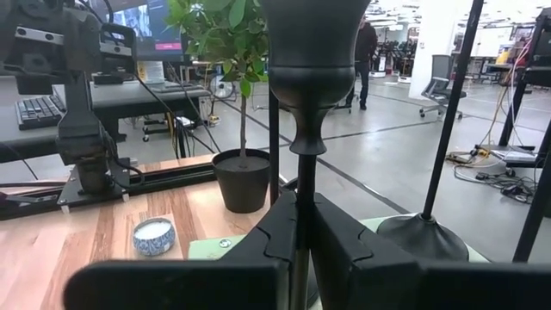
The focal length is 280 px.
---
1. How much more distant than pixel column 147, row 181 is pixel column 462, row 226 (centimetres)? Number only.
135.6
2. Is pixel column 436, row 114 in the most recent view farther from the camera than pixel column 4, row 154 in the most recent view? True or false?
True
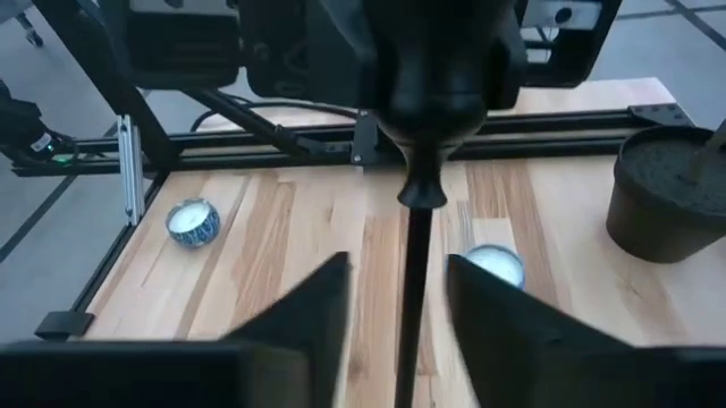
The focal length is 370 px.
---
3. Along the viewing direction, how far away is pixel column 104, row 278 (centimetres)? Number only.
45.3
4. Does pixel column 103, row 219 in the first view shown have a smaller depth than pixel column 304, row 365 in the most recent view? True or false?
False
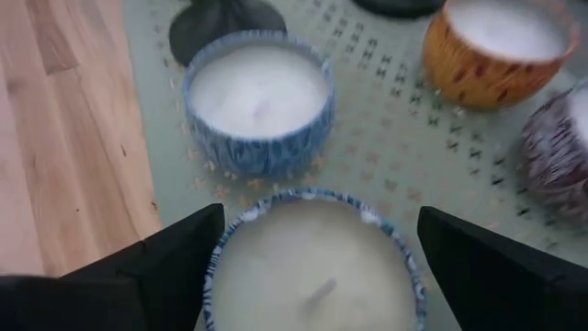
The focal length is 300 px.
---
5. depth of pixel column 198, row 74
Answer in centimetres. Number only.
13.0
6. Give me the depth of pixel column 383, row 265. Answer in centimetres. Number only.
7.3
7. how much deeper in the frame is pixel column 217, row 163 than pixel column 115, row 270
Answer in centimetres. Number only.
6.6
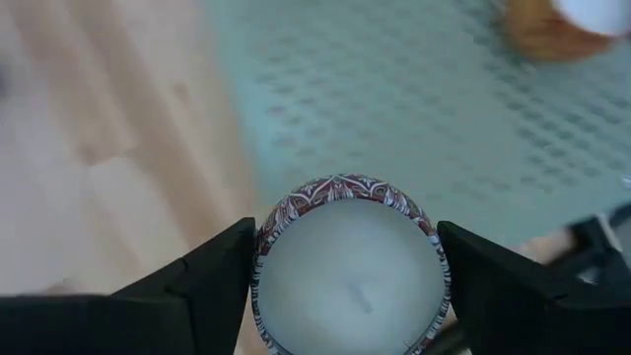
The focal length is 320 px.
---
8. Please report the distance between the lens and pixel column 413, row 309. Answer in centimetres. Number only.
9.1
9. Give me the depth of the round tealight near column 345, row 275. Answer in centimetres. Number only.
8.8
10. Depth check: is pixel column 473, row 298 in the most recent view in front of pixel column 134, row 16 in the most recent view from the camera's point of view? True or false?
True
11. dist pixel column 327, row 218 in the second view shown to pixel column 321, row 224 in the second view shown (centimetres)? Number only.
1.2
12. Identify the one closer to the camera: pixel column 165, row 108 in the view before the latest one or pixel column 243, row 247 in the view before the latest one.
pixel column 243, row 247 in the view before the latest one
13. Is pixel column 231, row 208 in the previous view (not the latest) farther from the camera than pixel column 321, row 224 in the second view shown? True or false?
False
